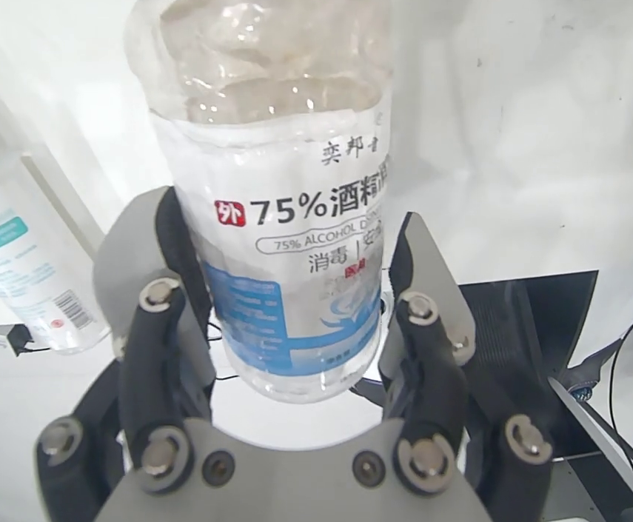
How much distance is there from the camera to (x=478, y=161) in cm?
14.3

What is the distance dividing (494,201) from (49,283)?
0.196m

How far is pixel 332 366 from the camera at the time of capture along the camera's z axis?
12.2 cm

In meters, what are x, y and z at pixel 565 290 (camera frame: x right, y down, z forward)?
(0.435, 0.052, 0.635)

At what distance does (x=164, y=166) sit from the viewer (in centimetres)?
14.2

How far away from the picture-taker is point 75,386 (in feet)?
4.761

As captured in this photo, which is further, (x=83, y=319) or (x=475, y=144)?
(x=83, y=319)

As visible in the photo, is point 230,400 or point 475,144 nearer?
point 475,144

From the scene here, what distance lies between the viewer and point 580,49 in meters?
0.113

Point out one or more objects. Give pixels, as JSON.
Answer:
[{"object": "clear plastic bottle", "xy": [265, 121]}]

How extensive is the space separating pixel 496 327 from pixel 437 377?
2.250ft

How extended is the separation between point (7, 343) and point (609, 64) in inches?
63.05

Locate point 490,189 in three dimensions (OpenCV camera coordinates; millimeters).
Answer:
(75, -31, 153)

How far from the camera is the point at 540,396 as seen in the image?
0.674 m

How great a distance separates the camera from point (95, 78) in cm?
11.6

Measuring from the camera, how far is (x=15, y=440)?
184.7 centimetres

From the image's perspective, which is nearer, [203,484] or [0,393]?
[203,484]

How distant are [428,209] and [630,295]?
0.688 m
